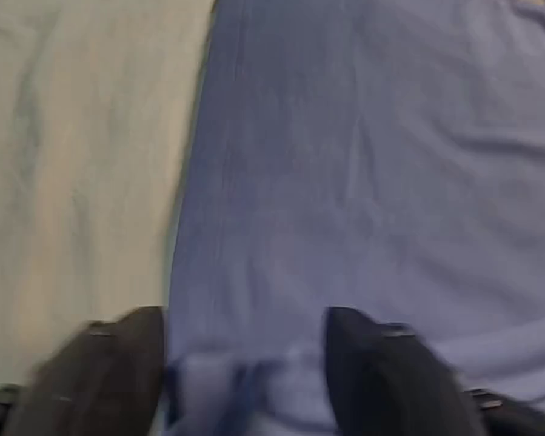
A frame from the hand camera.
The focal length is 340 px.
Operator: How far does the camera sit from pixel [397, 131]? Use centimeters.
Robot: 19.3 cm
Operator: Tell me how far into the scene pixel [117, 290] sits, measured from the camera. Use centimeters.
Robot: 14.2 cm
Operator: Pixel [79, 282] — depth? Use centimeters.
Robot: 13.9 cm
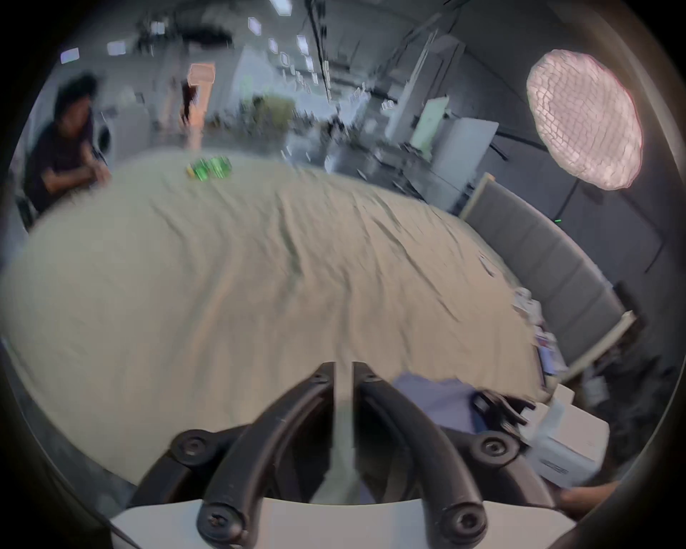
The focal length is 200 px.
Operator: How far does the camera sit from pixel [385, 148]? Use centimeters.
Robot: 275.0 cm
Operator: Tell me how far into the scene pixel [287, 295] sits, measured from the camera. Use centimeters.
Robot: 29.6 cm
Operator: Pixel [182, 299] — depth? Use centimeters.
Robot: 22.0 cm
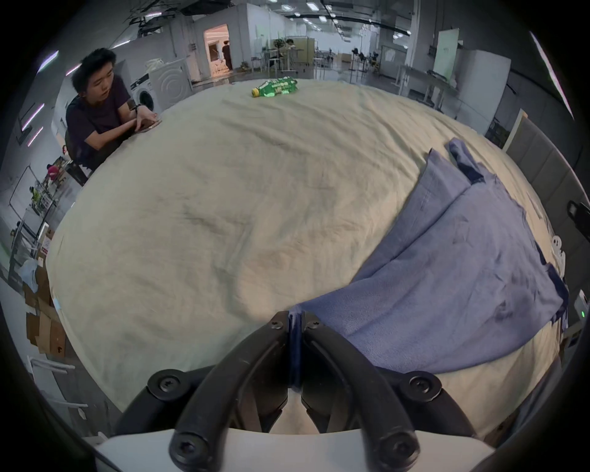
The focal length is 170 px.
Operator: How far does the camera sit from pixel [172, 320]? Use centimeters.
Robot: 10.5 cm
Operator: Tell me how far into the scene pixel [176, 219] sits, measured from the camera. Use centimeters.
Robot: 15.8 cm
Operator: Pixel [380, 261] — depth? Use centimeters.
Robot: 13.9 cm
